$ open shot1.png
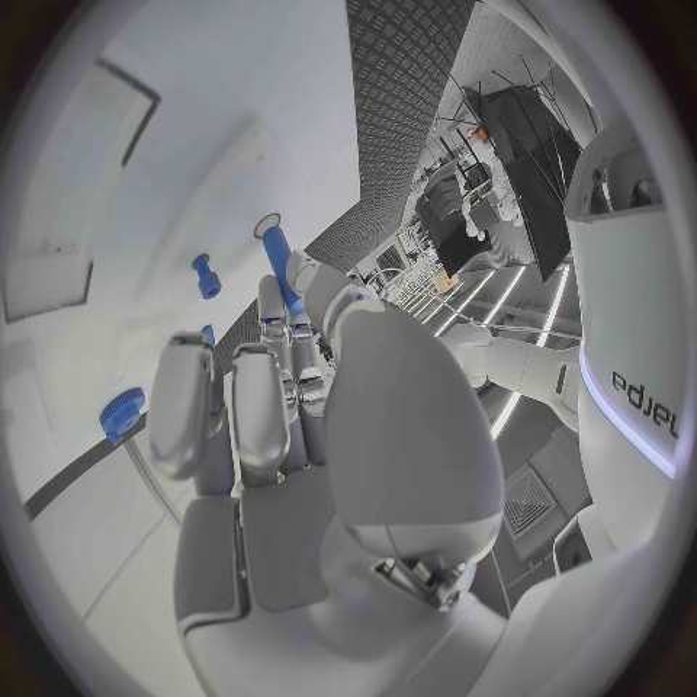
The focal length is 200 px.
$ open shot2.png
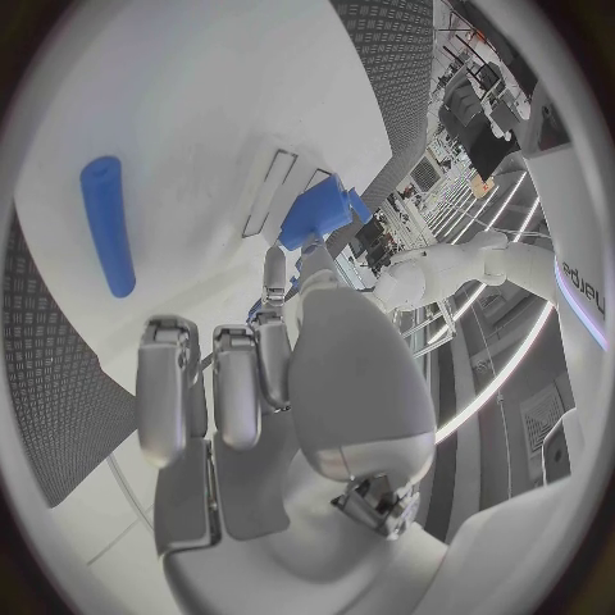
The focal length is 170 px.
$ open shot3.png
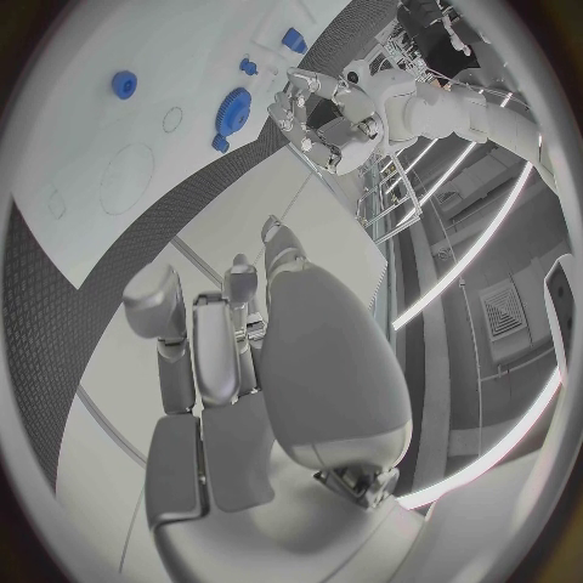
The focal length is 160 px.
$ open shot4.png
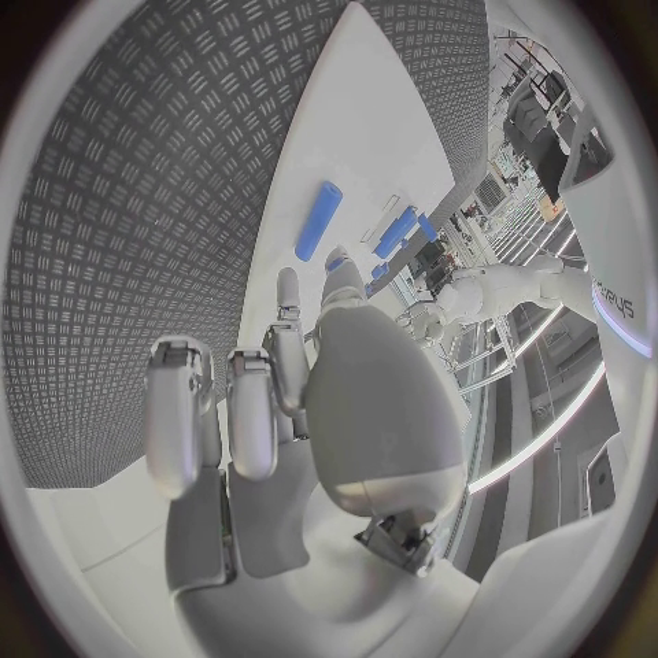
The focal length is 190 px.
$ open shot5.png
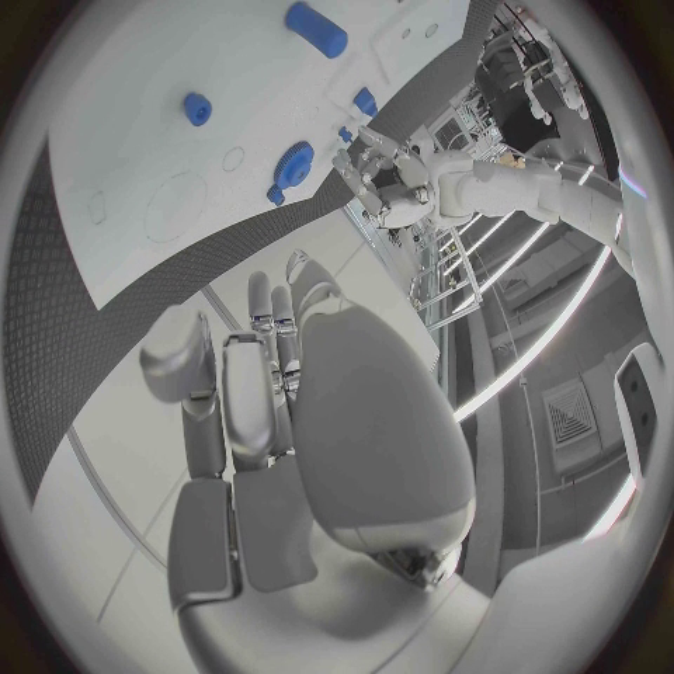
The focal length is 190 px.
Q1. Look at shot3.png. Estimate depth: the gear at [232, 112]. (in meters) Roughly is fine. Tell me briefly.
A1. The camera depth at the gear at [232, 112] is 0.15 meters.

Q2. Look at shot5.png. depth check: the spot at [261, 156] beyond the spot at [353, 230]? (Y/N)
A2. N

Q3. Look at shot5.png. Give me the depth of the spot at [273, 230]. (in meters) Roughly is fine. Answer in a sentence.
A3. From where the picture was taken, the spot at [273, 230] is about 0.36 meters away.

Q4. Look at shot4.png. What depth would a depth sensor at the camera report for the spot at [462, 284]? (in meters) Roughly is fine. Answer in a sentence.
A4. The z-distance from the camera to the spot at [462, 284] is 0.37 meters.

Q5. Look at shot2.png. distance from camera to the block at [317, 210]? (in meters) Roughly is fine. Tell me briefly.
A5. The camera depth at the block at [317, 210] is 0.12 meters.

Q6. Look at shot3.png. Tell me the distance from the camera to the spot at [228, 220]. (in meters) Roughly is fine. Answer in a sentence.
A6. The estimated depth of the spot at [228, 220] from the camera is 0.99 meters.

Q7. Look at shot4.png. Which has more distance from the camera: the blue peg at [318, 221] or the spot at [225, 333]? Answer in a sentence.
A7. Depth comparison of the spot at [225, 333] and the blue peg at [318, 221]: the farther is the spot at [225, 333].

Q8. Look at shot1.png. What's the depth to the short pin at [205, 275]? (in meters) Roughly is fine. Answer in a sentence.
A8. The short pin at [205, 275] is at a depth of 0.10 meters.

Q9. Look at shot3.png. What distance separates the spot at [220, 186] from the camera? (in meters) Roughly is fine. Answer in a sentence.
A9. Relative to the camera, the spot at [220, 186] sits at a depth of 0.33 meters.

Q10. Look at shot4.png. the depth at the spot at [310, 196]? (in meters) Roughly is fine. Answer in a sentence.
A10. From the lens, the spot at [310, 196] is about 0.11 meters away.

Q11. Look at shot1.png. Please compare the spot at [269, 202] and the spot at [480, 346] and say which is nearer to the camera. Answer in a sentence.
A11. Comparing the spot at [269, 202] and the spot at [480, 346], the smaller distance from the camera belongs to the spot at [269, 202].

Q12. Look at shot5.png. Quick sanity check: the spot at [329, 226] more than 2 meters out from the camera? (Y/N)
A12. N

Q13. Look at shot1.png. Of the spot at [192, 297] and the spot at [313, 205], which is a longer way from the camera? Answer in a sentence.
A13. In terms of distance to the camera, between the spot at [192, 297] and the spot at [313, 205] the larger belongs to the spot at [313, 205].

